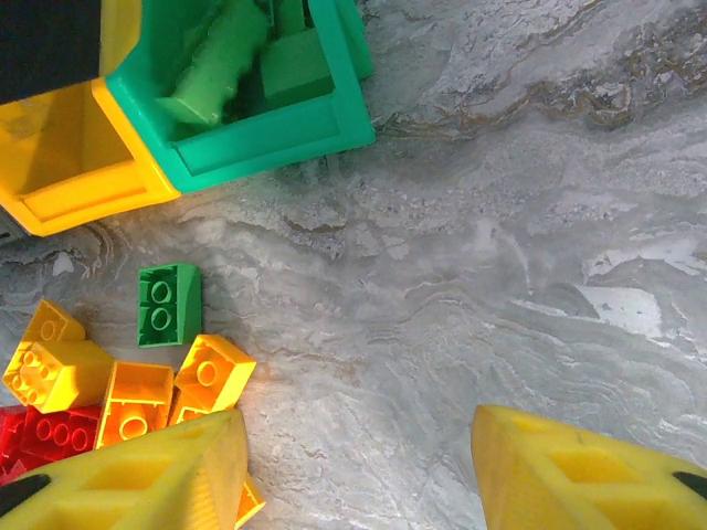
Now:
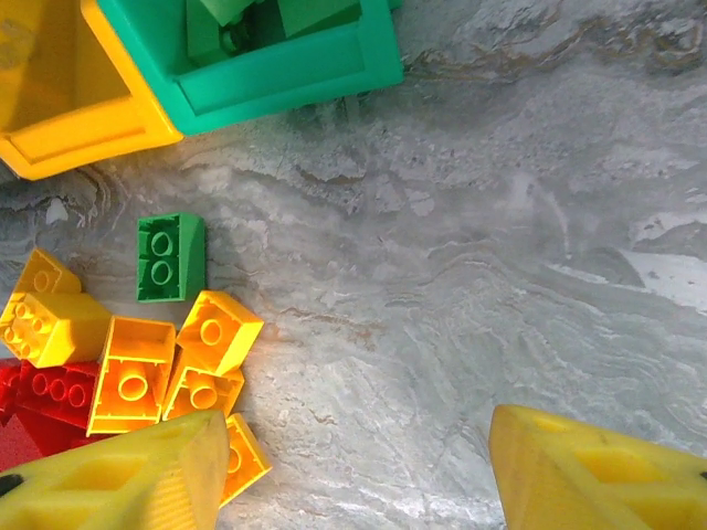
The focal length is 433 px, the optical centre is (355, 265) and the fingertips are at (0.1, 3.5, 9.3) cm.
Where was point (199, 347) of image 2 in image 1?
[196, 388]
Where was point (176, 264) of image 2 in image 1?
[174, 311]
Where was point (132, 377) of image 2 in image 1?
[132, 418]
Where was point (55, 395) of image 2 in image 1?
[59, 440]
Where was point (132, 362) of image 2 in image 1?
[132, 404]
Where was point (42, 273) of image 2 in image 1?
[49, 322]
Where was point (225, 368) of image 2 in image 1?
[221, 407]
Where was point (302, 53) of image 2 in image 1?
[285, 121]
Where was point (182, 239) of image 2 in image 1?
[180, 286]
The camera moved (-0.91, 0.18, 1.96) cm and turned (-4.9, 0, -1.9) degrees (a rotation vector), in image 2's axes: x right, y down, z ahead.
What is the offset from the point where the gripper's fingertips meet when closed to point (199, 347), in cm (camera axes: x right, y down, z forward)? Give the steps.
Match in image 1: (196, 388)
Lens distortion: small
Without the rotation = (196, 388) rotated by (4.9, 0, 1.9) degrees = (196, 344)
Shift in x = 196 − 199 = -3 px, too small to triangulate
Depth by eye ≈ 22.3 cm
Right of the camera = (x − centre x) × depth ÷ focal length = (199 − 355) × 22.3 ÷ 433 = -8.0 cm
Down from the camera = (y − centre y) × depth ÷ focal length = (347 − 265) × 22.3 ÷ 433 = 4.2 cm
From the fingertips = (right, down, depth) − fingertips = (-8.0, 4.2, 22.3) − (0.1, 3.5, 9.3) = (-8.1, 0.7, 13.0) cm
Between the fingers? no
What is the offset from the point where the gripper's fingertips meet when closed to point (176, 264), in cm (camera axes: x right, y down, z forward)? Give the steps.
Match in image 1: (174, 311)
Lens distortion: small
Without the rotation = (174, 311) rotated by (4.9, 0, 1.9) degrees = (174, 268)
Shift in y = 268 − 264 = 4 px, too small to triangulate
Depth by eye ≈ 23.7 cm
Right of the camera = (x − centre x) × depth ÷ focal length = (176 − 355) × 23.7 ÷ 433 = -9.8 cm
Down from the camera = (y − centre y) × depth ÷ focal length = (264 − 265) × 23.7 ÷ 433 = -0.1 cm
From the fingertips = (right, down, depth) − fingertips = (-9.8, -0.1, 23.7) − (0.1, 3.5, 9.3) = (-9.9, -3.6, 14.4) cm
Between the fingers? no
